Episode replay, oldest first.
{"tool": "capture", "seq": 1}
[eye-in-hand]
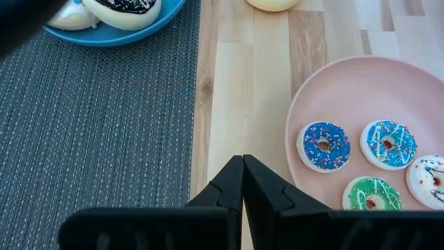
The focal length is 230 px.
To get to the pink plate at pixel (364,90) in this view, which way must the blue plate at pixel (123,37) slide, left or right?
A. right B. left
A
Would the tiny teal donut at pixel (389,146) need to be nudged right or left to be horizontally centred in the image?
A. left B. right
A
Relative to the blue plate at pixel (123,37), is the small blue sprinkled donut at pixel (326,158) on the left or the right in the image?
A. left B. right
B
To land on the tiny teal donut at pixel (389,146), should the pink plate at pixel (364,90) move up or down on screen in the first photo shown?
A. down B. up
A
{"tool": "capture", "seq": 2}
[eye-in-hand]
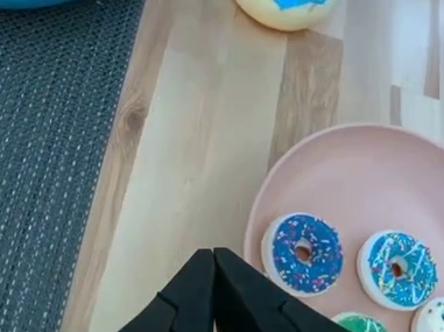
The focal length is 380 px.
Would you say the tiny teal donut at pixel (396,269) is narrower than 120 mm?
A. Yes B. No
A
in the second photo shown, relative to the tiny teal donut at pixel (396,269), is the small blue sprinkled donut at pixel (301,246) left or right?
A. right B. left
B
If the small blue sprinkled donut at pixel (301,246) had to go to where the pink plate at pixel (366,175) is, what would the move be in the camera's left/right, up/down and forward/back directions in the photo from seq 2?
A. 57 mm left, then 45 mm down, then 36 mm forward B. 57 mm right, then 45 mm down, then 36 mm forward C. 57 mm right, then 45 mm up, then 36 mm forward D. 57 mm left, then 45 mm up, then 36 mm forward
C
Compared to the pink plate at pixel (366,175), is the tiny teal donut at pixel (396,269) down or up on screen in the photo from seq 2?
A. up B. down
B
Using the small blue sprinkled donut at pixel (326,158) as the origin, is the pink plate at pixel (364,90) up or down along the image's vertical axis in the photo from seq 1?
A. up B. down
A
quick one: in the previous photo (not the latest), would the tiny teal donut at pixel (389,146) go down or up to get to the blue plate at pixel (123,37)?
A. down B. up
B
